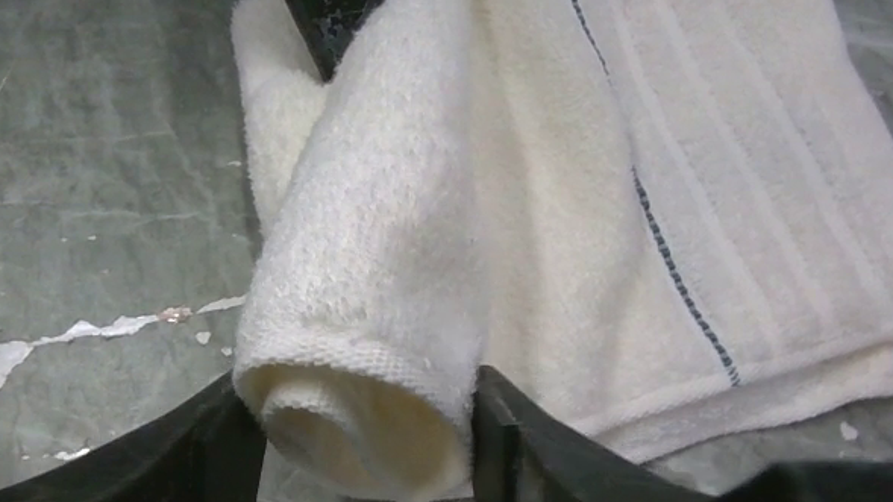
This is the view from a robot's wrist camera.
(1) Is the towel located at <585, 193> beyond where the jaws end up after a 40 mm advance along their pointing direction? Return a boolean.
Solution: true
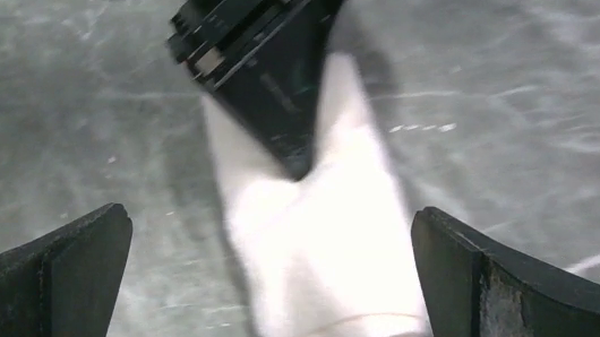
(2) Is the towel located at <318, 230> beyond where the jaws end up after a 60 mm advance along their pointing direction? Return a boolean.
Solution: false
